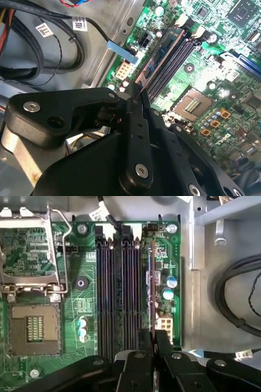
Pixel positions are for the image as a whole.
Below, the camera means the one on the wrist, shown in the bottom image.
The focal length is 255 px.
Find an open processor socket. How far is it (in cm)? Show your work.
Location: (35, 326)
Edges: (9, 330), (60, 329)
Size in the image = sqrt((60 - 9)^2 + (330 - 329)^2) = 51 px
Physical size: about 4.0 cm
Depth = focal length * physical size / size in the image = 255 * 4.0 / 51 = 20.0 cm
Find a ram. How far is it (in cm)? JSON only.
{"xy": [152, 282], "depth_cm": 19.9}
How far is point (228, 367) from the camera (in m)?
0.102
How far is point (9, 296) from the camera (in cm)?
20.0
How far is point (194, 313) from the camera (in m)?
0.220
